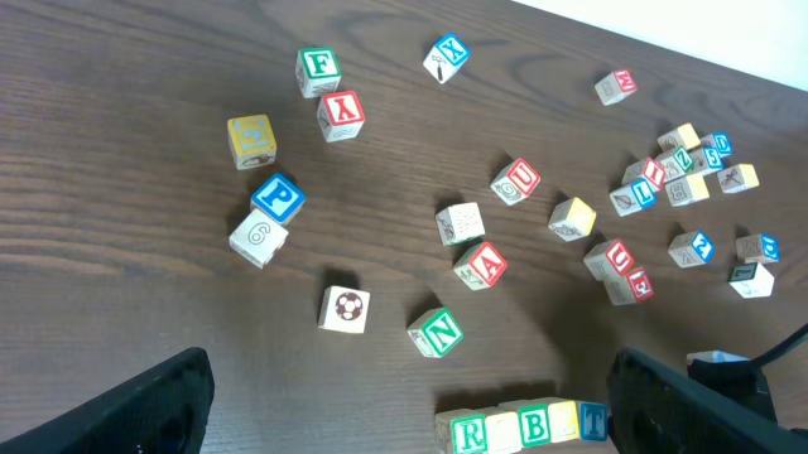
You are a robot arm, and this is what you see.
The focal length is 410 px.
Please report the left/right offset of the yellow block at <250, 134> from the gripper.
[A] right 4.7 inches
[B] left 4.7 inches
[B] left 4.7 inches
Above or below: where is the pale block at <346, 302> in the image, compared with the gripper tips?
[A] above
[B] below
[A] above
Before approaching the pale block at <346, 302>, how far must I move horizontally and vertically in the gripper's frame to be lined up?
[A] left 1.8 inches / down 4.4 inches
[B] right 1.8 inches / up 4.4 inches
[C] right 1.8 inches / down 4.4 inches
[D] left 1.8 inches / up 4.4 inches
[A] left 1.8 inches / down 4.4 inches
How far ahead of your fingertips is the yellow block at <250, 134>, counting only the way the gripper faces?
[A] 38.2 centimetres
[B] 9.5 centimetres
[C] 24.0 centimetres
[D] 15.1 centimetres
[C] 24.0 centimetres
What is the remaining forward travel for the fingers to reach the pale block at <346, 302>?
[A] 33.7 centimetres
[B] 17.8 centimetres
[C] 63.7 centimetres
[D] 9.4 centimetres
[B] 17.8 centimetres
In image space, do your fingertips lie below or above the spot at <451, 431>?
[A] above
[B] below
[A] above
